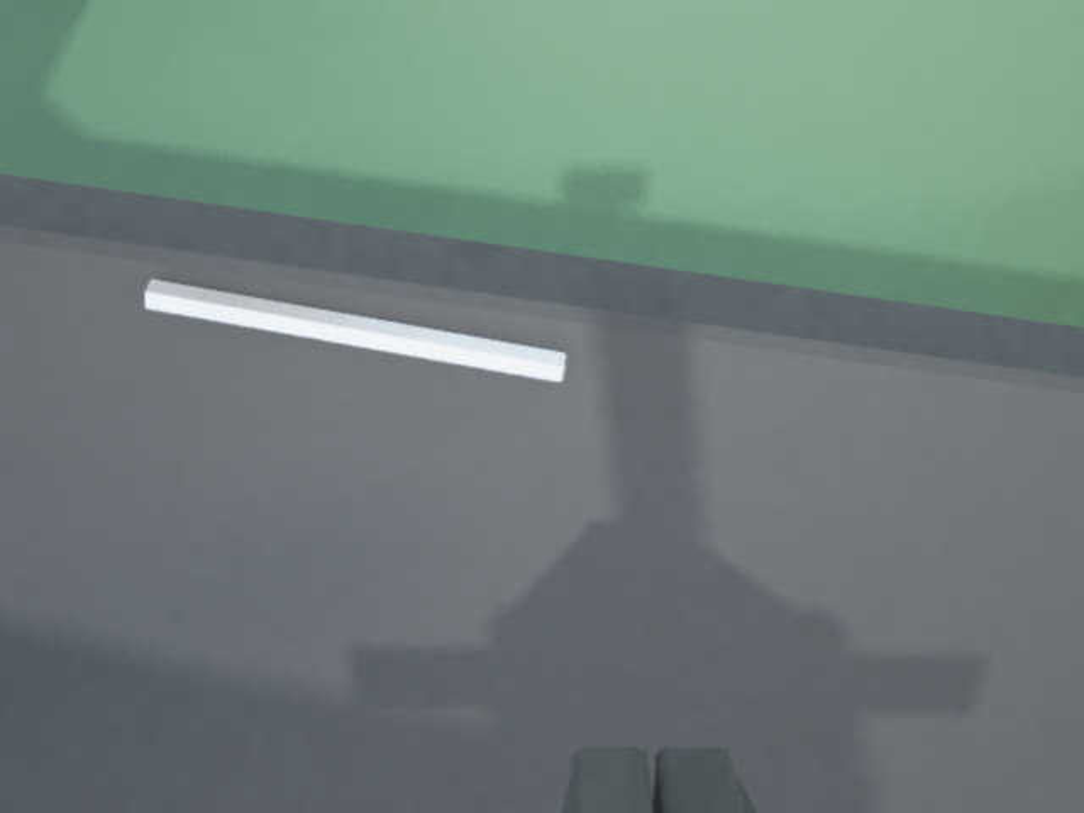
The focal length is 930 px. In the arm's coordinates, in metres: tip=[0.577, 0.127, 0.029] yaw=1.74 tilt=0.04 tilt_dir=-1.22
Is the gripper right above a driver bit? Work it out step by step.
Driver bit: pixel (354, 331)
Spot straight below the gripper: (627, 453)
Error right in the picture ~ -0.044 m
Error up in the picture ~ 0.025 m
Picture right, in the arm's axes = (cos(yaw), sin(yaw)) = (cos(1.74), sin(1.74)) = (-0.168, 0.986)
Picture up, in the arm's axes = (-sin(yaw), cos(yaw)) = (-0.986, -0.168)
Move = error right * picture right + error up * picture up = -0.044 * (-0.168, 0.986) + 0.025 * (-0.986, -0.168) = (-0.017, -0.048) m
Target = tip + move = (0.577, 0.127) + (-0.017, -0.048) = (0.560, 0.079) m
Length of the move = sqrt((-0.017)**2 + (-0.048)**2) = 0.051 m
Lined up (within 0.02 m)? 0.051 >= 0.02, so no
